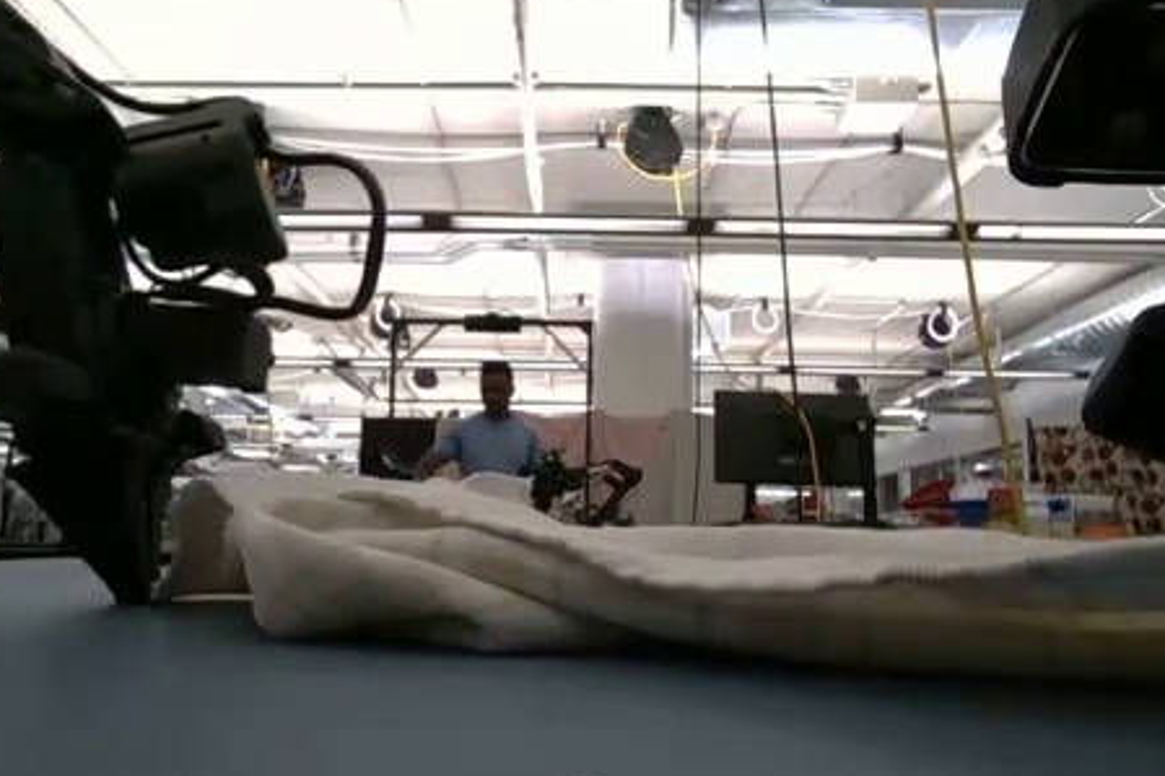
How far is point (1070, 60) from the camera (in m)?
0.181
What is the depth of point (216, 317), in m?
0.378
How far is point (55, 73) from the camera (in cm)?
37.7
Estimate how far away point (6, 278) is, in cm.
37.7
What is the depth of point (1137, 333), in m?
0.222
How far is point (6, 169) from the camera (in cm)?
38.2
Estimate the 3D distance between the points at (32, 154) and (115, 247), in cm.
6.3
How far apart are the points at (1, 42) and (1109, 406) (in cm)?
45.4
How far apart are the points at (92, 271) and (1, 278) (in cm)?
3.8
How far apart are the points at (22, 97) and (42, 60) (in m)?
0.019
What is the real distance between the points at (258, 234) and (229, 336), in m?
0.063
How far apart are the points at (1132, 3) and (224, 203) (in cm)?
35.1
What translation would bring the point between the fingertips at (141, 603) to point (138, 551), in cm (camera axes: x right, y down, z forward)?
0.2, -2.5, -0.7
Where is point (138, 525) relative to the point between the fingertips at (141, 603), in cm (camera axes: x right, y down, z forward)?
0.1, -3.6, -0.4
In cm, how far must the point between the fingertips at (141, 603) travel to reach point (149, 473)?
6.1
